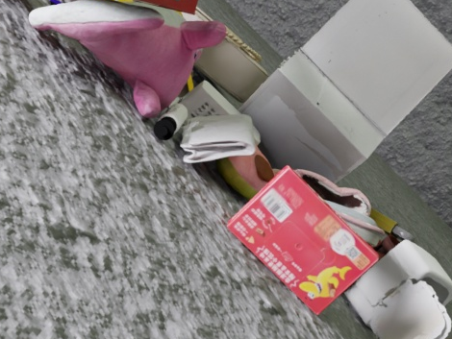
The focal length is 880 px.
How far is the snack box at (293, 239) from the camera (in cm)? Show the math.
Opposite edges: (256, 194), (350, 286)
Real span ≈ 13.4 cm
Apparent span = √((350 - 256)² + (286 - 194)²) = 132 px
Distance from the camera = focal length · real span / apparent span = 880 · 13.4 / 132 = 89.3 cm
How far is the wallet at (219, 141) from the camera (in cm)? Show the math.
Opposite edges: (178, 143), (259, 133)
Real span ≈ 9.2 cm
Apparent span = √((259 - 178)² + (143 - 133)²) = 82 px
Distance from the camera = focal length · real span / apparent span = 880 · 9.2 / 82 = 98.7 cm
